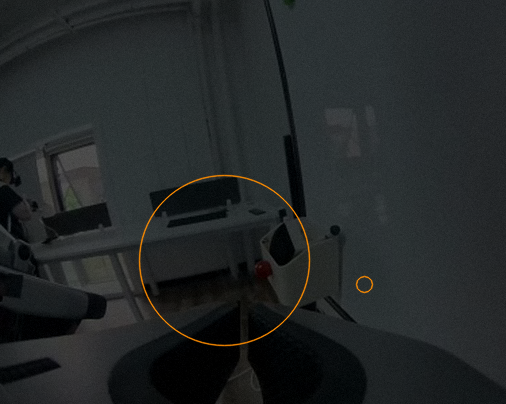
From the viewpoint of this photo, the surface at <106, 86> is 1.55 meters away.
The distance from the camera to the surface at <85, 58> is 1.43 meters.
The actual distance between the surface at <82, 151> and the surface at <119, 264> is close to 1.44 meters.
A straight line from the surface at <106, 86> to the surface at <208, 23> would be 1.20 meters long.
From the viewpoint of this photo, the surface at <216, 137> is 1.86 meters away.
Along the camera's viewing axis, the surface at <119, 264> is 1.25 meters out.
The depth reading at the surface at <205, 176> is 1.90 meters.
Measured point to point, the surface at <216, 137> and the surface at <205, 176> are 0.39 meters apart.
